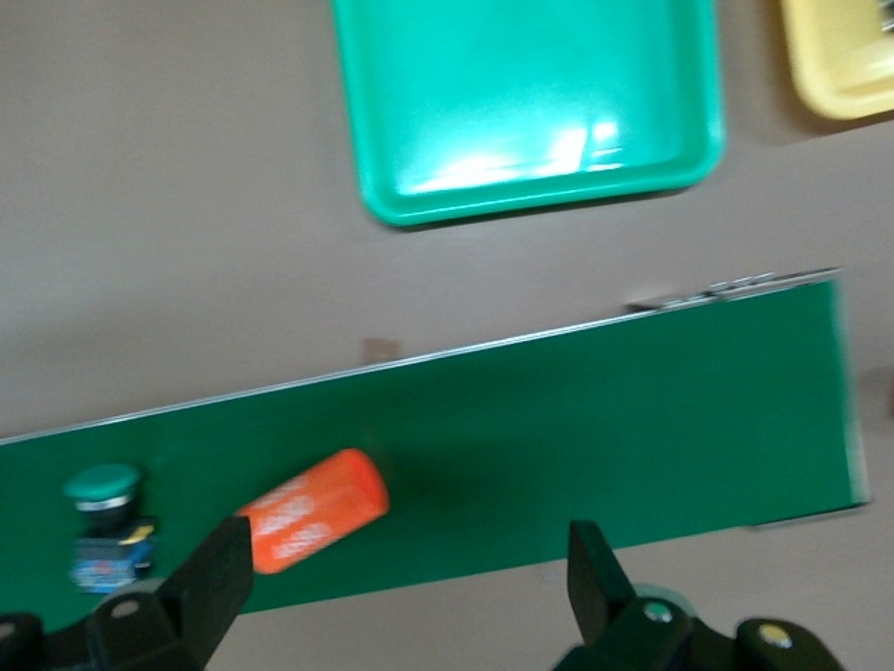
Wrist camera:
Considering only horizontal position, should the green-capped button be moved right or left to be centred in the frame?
right

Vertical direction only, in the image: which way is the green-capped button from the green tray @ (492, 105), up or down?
down

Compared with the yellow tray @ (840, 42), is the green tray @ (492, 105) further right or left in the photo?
left

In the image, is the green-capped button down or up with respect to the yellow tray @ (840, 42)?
down

